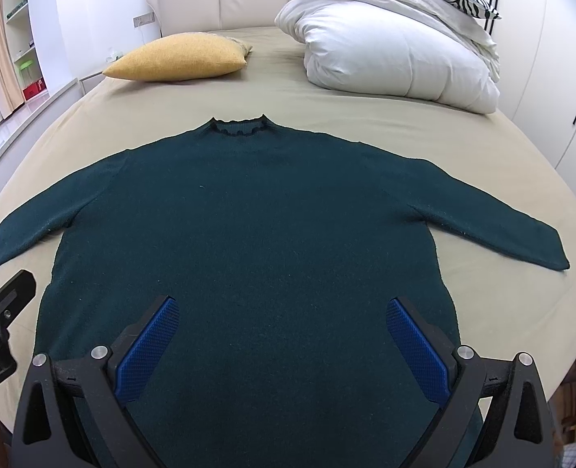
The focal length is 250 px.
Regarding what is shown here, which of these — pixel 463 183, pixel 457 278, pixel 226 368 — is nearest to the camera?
pixel 226 368

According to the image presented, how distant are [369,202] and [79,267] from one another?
0.36 meters

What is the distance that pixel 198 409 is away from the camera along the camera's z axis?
15.6 cm

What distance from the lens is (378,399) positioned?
16.6 centimetres

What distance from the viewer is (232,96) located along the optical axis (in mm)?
491

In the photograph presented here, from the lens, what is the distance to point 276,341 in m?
0.20

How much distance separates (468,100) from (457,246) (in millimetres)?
487

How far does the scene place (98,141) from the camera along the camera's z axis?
15.47 inches

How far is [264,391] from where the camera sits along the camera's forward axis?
0.560 feet

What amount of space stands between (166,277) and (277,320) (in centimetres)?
11.6

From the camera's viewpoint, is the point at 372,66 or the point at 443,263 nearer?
the point at 443,263

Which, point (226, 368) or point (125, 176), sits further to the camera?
point (125, 176)

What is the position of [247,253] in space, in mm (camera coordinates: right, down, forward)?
(-40, 20, 244)

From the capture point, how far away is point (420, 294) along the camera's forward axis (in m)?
0.23

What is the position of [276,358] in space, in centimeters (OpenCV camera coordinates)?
(-0.9, 10.3, 18.8)

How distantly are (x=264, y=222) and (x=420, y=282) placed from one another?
18.0 centimetres

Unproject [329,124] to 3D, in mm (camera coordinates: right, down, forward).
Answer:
(76, -196, 415)

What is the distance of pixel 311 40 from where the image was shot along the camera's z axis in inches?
16.01

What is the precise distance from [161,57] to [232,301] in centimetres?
74.9

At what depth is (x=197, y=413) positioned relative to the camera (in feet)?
0.50

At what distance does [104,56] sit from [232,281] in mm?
2351

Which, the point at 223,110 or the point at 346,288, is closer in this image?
the point at 346,288

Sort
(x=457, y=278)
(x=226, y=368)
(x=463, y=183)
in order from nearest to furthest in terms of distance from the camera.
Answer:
(x=226, y=368) < (x=457, y=278) < (x=463, y=183)
